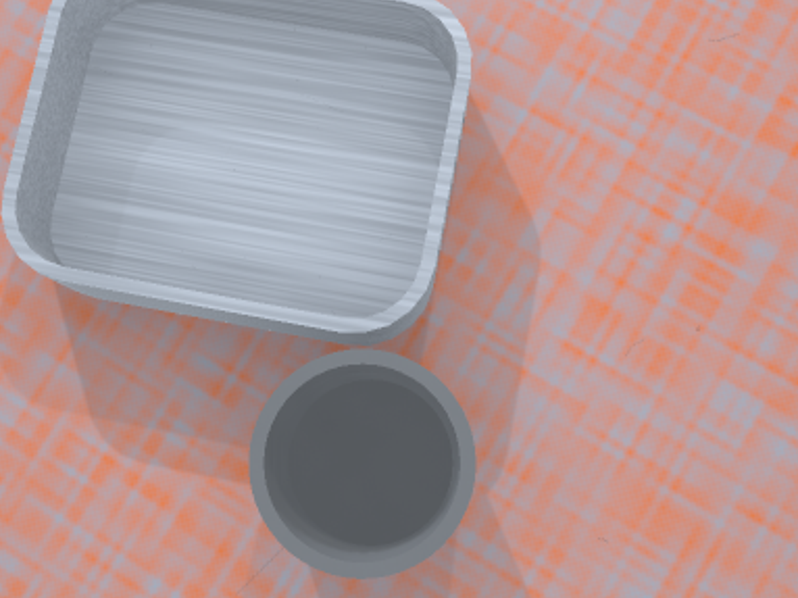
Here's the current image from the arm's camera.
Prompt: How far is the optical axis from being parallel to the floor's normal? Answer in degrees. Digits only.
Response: 10

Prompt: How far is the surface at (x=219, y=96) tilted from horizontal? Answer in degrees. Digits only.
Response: 0

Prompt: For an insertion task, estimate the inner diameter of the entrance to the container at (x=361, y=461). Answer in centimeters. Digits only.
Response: 4

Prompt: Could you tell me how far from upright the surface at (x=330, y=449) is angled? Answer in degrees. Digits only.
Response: 90

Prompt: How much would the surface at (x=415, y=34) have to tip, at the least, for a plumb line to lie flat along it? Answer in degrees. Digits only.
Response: 1

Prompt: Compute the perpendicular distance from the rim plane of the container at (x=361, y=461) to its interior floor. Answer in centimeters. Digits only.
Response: 4

